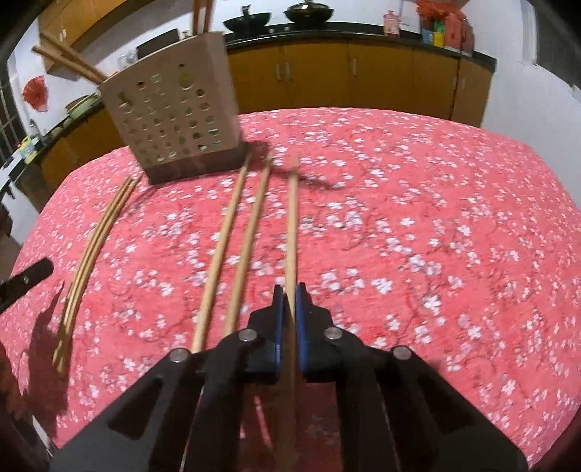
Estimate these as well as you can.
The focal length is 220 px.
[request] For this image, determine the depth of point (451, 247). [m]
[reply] That's 0.137 m.
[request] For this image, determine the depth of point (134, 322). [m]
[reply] That's 0.125 m.
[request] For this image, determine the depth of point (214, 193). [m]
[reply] That's 0.202 m.
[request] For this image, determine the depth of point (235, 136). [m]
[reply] That's 0.203 m.
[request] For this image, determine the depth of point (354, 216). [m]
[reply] That's 0.166 m.
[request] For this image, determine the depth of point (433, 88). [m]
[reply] That's 0.995 m.
